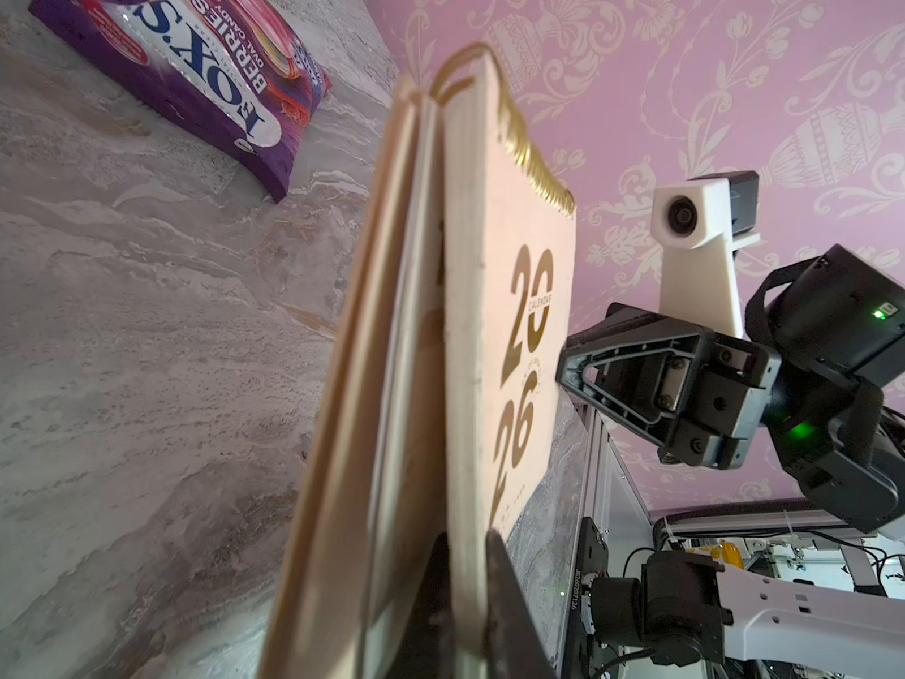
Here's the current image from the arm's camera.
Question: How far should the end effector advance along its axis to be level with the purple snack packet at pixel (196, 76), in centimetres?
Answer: about 19.5 cm

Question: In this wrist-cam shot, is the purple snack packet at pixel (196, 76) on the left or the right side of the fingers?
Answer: left

